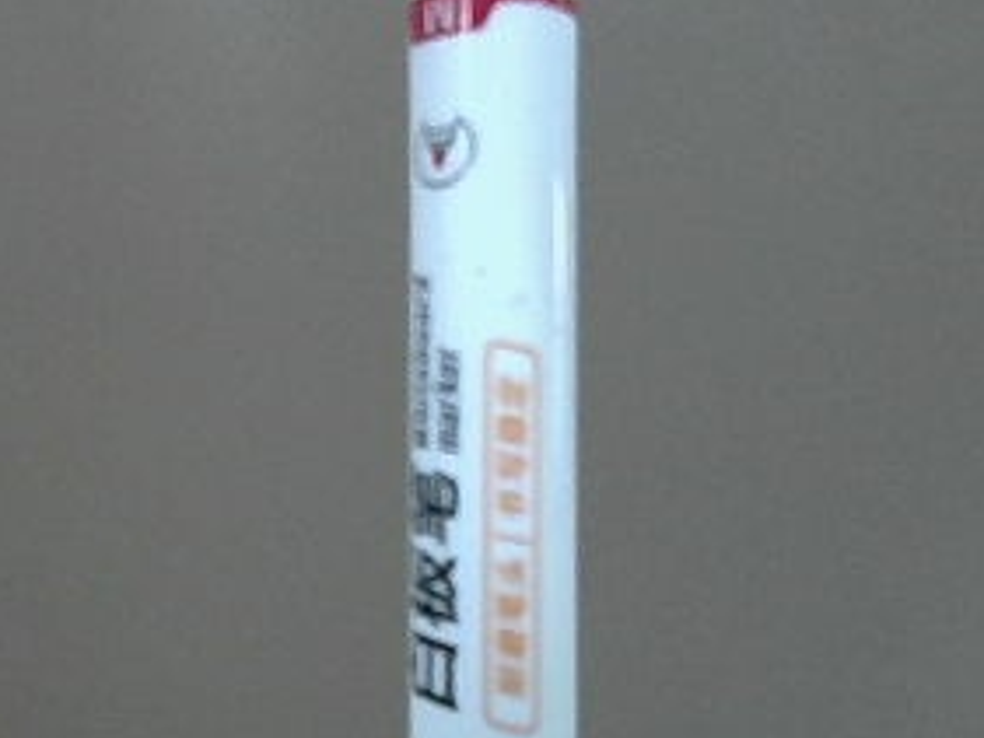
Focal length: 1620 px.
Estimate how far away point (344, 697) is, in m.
0.336
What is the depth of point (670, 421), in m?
0.345
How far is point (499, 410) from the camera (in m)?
0.129
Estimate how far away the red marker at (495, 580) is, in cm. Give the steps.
Physical span ≈ 1.3 cm
Edges: (411, 580), (572, 580)
Apparent span = 572 - 411 = 161 px
Depth = focal length · physical span / apparent span = 1620 · 1.3 / 161 = 13.1 cm
